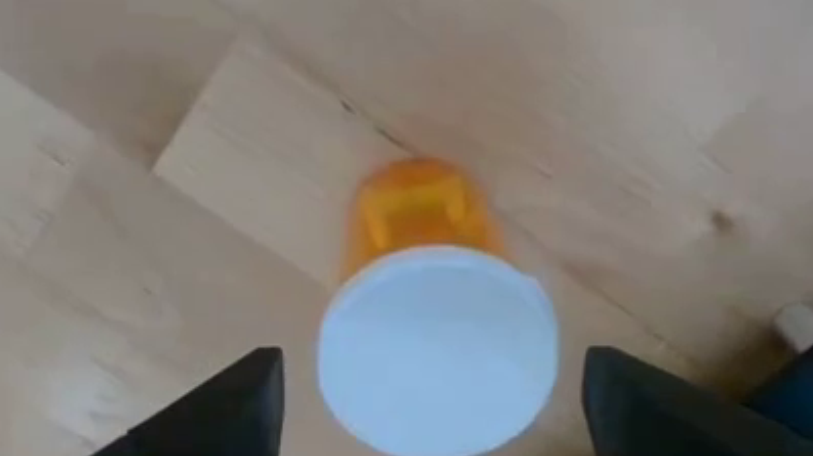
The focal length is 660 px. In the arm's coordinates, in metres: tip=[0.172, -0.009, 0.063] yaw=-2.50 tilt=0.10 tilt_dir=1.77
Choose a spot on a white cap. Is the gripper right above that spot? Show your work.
White cap: at (437, 348)
Spot straight below the gripper: (444, 337)
Offset right in the image ≈ -0.002 m
Offset up in the image ≈ -0.002 m
Image right, in the arm's axes = (cos(yaw), sin(yaw)) = (cos(-2.50), sin(-2.50)) = (-0.801, -0.598)
Image up, in the arm's axes = (-sin(yaw), cos(yaw)) = (0.598, -0.801)
Move = offset right × image right + offset up × image up = -0.002 × (-0.801, -0.598) + (-0.002) × (0.598, -0.801) = (0.000, 0.003) m
Target = tip + move = (0.172, -0.009) + (0.000, 0.003) = (0.172, -0.006) m
Distance to move = √(0.000² + 0.003²) = 0.003 m
Lined up (within 0.02 m)? 0.003 < 0.02, so yes
